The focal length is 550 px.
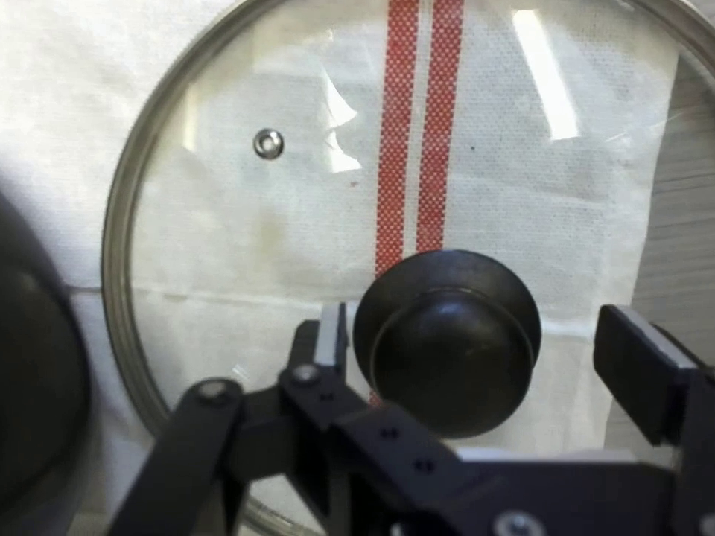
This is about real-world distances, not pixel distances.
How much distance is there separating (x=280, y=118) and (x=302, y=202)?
30mm

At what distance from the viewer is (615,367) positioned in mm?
152

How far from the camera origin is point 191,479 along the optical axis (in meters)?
0.09

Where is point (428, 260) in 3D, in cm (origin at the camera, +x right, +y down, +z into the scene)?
(2.4, -0.3, 18.3)

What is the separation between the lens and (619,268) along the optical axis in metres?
0.19

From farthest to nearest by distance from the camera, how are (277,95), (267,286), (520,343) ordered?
(267,286) → (277,95) → (520,343)

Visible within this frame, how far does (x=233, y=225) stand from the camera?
0.668ft

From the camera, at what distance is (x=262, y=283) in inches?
8.23

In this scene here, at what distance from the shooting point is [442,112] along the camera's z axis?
0.18 m

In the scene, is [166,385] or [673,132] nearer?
[673,132]

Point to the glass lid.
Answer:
[309,223]

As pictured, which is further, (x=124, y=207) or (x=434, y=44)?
(x=124, y=207)

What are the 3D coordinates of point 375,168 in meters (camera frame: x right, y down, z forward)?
(0.006, -0.035, 0.193)

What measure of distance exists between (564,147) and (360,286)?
0.285ft

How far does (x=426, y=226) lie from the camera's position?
19.7cm

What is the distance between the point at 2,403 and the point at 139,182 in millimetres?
85

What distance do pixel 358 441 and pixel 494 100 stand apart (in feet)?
0.44

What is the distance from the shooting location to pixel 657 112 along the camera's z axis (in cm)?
17.9
